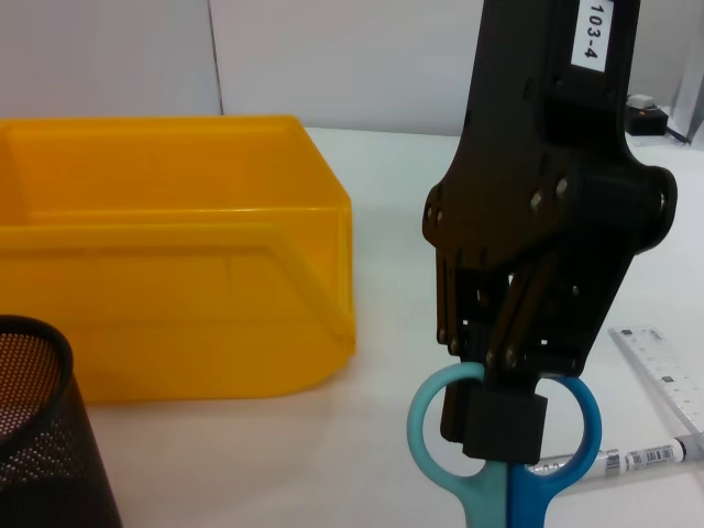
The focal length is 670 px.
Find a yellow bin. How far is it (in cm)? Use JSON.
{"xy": [182, 244], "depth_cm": 30.7}
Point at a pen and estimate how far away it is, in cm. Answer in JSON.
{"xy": [612, 462], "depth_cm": 32.5}
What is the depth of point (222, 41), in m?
0.706
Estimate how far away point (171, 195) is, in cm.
43.8
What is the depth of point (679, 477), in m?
0.328
